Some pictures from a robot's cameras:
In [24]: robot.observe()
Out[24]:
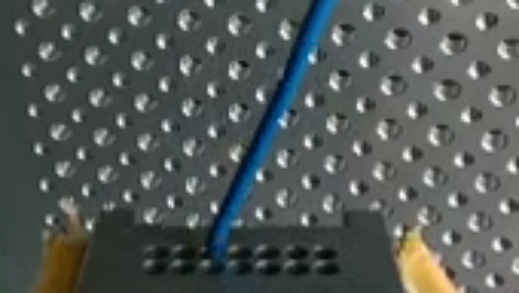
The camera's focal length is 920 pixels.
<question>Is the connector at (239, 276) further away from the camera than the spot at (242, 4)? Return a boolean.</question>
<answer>false</answer>
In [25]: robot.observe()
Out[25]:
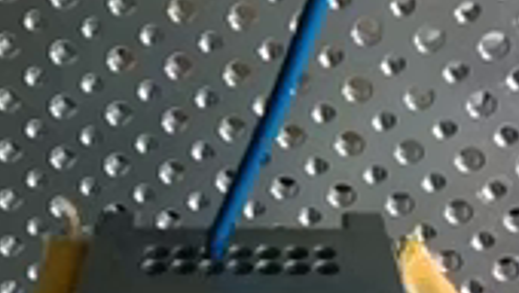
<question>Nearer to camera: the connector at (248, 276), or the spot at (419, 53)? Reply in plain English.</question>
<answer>Closer: the connector at (248, 276)</answer>
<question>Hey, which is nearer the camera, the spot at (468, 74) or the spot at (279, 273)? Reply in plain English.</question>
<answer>The spot at (279, 273) is closest.</answer>
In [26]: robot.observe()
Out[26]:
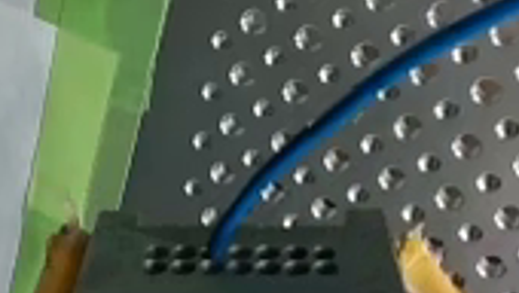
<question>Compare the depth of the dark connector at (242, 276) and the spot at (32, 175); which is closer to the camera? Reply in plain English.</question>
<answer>Pretty sure it's the dark connector at (242, 276).</answer>
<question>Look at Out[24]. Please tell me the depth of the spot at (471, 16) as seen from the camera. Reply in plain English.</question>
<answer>The camera is 332 millimetres from the spot at (471, 16).</answer>
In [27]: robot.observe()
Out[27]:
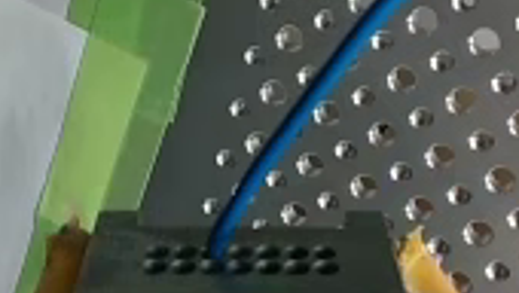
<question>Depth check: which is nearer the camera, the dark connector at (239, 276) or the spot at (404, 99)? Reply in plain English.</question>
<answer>I'd say the dark connector at (239, 276).</answer>
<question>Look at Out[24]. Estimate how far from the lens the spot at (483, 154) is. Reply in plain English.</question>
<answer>363 millimetres, roughly.</answer>
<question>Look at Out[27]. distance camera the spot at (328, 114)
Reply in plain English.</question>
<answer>That's 315 millimetres.</answer>
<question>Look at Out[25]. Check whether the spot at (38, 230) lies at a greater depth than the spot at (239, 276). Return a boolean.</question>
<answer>true</answer>
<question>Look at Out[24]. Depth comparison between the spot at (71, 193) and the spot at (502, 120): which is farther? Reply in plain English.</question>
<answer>I think the spot at (71, 193).</answer>
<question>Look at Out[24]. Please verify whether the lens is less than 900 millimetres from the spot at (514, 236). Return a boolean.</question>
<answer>true</answer>
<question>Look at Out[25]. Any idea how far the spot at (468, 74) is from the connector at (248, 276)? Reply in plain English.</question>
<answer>Estimated: 200 millimetres.</answer>
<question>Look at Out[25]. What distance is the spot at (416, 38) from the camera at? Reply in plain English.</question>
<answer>The camera is 296 millimetres from the spot at (416, 38).</answer>
